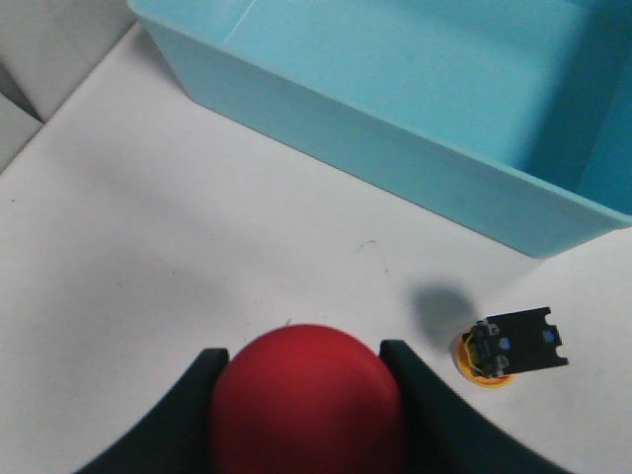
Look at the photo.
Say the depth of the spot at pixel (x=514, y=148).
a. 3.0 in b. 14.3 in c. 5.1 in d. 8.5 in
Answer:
b. 14.3 in
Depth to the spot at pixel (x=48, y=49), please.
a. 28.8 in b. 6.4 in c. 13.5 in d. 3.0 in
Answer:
c. 13.5 in
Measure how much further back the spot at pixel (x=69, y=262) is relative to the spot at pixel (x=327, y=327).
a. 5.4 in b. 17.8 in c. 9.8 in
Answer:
c. 9.8 in
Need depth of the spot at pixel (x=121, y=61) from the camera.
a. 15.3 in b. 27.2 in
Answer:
a. 15.3 in
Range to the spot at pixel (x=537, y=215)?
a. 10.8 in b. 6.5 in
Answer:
a. 10.8 in
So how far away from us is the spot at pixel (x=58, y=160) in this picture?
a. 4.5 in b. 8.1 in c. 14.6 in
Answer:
c. 14.6 in
